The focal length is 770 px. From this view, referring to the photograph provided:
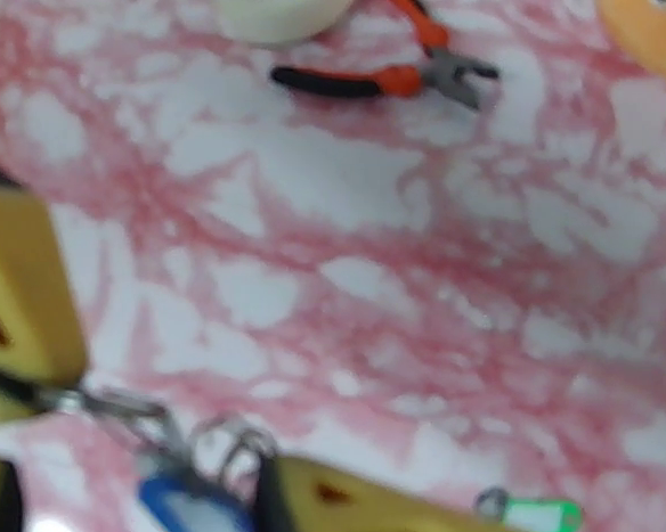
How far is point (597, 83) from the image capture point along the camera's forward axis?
1.572ft

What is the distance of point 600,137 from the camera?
46.2cm

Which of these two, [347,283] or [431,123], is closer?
[347,283]

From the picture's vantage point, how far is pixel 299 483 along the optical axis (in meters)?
0.082

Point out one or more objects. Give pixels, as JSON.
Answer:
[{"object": "blue key", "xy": [197, 521]}, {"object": "green key", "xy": [533, 514]}]

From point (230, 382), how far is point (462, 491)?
0.152m

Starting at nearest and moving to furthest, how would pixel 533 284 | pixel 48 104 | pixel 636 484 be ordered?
pixel 636 484
pixel 533 284
pixel 48 104

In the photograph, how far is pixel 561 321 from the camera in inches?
16.52

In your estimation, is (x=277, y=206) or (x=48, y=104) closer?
(x=277, y=206)

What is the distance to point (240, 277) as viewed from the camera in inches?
18.59

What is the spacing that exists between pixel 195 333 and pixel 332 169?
136mm

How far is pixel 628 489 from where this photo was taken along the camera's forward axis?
0.371m

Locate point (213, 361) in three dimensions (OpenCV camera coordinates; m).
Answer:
(-0.069, 0.057, 0.451)

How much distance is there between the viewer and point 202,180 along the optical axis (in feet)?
1.675

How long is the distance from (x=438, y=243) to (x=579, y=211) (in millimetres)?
91

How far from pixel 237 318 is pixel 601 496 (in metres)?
0.245

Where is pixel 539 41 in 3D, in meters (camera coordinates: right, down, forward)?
(0.151, -0.148, 0.502)

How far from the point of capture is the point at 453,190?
0.469 metres
